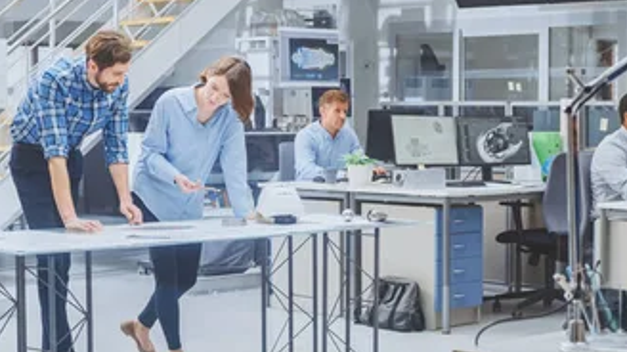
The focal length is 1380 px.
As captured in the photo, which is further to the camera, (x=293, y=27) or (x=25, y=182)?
(x=293, y=27)

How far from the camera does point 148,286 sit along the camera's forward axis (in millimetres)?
9691

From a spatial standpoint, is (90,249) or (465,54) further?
(465,54)

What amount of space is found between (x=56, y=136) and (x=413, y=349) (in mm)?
2389

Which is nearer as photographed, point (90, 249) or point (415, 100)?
point (90, 249)

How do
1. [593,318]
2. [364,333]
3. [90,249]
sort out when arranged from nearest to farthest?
1. [593,318]
2. [90,249]
3. [364,333]

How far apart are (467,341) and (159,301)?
1887mm

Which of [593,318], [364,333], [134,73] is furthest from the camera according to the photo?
[134,73]

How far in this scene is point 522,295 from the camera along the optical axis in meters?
8.40

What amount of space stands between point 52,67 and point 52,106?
18 cm

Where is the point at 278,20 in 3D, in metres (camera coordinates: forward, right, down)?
(13.44, -0.34, -1.51)

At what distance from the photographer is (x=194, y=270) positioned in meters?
6.33

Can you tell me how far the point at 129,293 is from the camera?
30.6ft

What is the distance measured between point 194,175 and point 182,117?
28 centimetres

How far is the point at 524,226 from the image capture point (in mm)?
8866

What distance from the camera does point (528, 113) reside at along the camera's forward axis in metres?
13.4

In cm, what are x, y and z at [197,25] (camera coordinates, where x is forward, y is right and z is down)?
(1207, -100, -130)

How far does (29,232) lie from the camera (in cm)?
546

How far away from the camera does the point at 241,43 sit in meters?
13.1

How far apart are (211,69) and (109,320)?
7.78 feet

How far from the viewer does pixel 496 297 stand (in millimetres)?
8335

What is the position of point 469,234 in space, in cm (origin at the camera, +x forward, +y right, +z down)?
(786, 89, 33)

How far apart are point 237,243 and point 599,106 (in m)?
4.12
